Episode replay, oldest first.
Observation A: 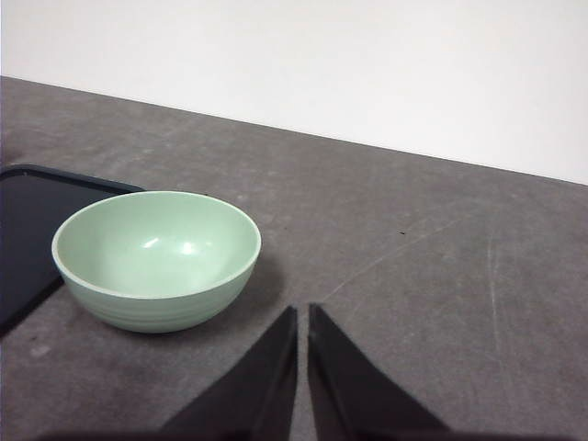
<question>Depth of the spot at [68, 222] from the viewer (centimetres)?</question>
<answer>28.5</answer>
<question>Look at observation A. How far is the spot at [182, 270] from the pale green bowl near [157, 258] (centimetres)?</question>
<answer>2.3</answer>
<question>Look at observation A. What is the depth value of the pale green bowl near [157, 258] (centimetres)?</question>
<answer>34.5</answer>
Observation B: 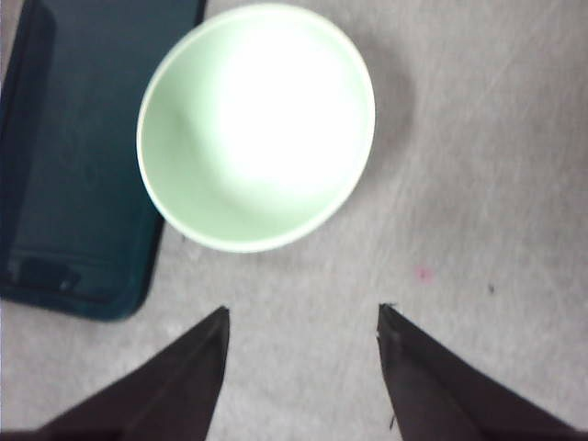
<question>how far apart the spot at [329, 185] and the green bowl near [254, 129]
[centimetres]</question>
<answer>7.3</answer>
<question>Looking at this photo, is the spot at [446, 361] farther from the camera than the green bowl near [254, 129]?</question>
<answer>no</answer>
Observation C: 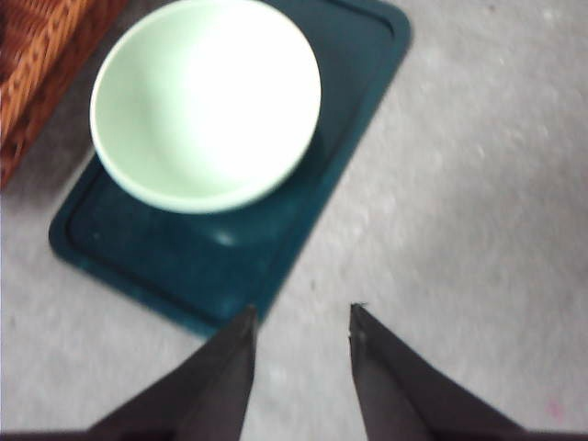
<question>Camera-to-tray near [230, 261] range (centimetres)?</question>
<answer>27.4</answer>
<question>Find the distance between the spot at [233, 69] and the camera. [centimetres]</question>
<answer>28.8</answer>
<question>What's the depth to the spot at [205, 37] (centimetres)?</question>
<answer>26.7</answer>
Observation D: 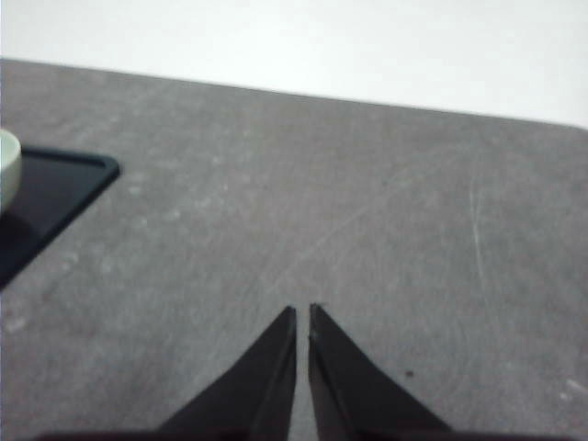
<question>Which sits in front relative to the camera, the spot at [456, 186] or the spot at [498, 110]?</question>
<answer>spot at [456, 186]</answer>
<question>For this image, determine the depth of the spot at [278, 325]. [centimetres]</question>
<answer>10.9</answer>
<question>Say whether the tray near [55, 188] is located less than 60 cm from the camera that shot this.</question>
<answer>yes</answer>
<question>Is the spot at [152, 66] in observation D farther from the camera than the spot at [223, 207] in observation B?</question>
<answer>yes</answer>
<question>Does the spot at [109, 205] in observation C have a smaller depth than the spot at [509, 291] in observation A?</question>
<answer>yes</answer>
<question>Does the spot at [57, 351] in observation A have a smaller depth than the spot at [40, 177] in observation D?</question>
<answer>yes</answer>
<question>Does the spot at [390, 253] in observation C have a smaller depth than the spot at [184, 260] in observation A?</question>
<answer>yes</answer>
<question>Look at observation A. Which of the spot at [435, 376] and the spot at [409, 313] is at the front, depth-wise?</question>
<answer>spot at [435, 376]</answer>
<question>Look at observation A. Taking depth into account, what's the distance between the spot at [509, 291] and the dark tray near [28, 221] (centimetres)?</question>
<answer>44.5</answer>
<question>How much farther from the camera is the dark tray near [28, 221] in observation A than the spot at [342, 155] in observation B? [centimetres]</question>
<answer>11.0</answer>
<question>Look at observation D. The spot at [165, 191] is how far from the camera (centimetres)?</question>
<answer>39.6</answer>
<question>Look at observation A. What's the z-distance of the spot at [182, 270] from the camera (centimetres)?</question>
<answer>34.4</answer>
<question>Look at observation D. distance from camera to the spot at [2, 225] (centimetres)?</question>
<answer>32.4</answer>
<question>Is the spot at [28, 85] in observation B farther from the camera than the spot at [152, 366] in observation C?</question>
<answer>yes</answer>
